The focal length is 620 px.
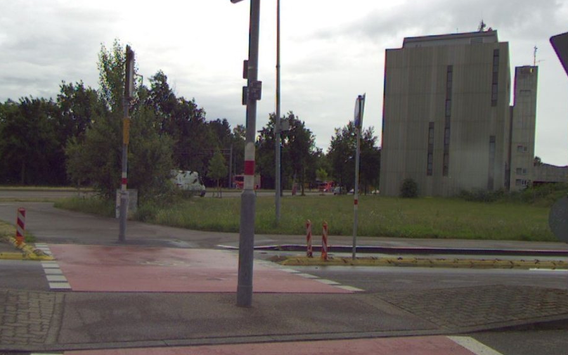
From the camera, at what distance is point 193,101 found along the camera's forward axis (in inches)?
2055

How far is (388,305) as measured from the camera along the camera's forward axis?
7193 mm

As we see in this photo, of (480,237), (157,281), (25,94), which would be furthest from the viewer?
(25,94)

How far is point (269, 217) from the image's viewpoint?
18798 mm

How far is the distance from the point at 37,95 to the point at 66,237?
2551 inches

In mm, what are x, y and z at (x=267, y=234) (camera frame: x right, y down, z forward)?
(-475, 1399, 16093)

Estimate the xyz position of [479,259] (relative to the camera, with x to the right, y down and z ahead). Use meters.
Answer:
(3.98, 1.65, 13.93)

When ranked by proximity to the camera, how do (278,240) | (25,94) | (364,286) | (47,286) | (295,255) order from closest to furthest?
(47,286) → (364,286) → (295,255) → (278,240) → (25,94)

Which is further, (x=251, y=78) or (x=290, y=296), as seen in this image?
(x=290, y=296)

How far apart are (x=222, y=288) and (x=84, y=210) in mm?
15834

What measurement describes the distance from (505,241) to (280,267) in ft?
32.9

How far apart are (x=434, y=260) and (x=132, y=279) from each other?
24.6 feet

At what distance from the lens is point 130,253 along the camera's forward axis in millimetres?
10706

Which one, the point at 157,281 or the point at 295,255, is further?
the point at 295,255

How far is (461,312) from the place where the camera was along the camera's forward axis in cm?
694

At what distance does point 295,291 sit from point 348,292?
71cm

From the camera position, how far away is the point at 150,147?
22241 mm

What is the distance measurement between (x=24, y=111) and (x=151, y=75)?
89.5 feet

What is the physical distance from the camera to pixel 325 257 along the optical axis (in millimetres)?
12090

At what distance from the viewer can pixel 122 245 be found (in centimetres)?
1241

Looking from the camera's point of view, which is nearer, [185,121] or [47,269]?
[47,269]

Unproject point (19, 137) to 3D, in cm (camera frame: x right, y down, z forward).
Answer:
(-3128, -459, 7011)

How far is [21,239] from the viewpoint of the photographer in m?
11.4
